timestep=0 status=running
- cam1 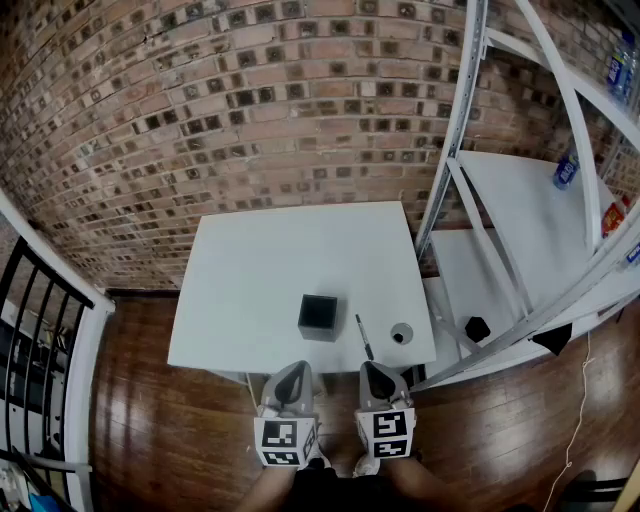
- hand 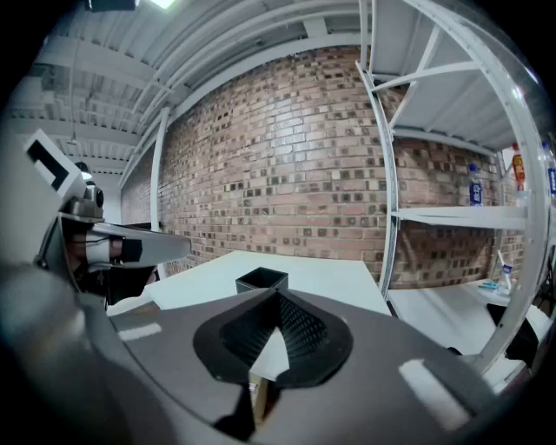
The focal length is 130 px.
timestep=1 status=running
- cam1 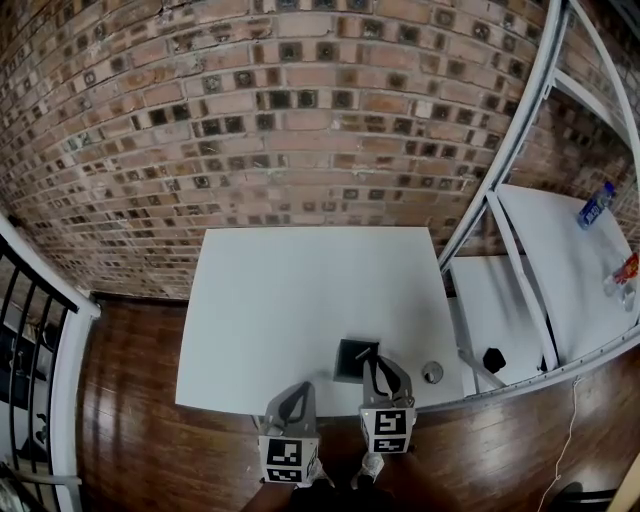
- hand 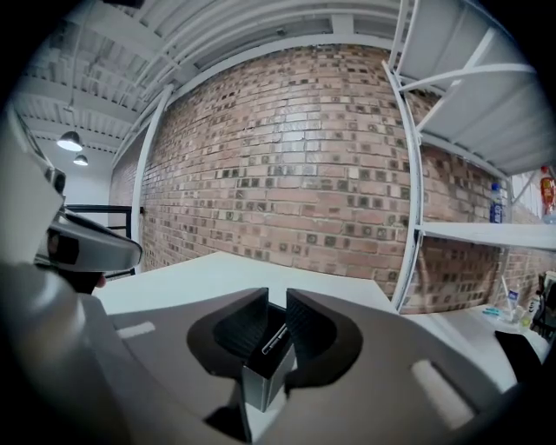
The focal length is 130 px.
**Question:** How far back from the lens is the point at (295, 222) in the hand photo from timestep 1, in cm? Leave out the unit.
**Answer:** 59.5

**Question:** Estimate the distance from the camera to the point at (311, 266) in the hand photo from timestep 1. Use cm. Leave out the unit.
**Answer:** 57.5

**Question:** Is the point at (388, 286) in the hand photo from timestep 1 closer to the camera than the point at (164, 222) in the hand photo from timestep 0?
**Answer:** yes

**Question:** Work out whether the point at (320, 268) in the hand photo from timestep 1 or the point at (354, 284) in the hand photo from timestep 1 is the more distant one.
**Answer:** point at (320, 268) in the hand photo from timestep 1

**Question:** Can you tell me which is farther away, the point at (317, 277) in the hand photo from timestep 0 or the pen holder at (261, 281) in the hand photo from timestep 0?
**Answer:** point at (317, 277) in the hand photo from timestep 0

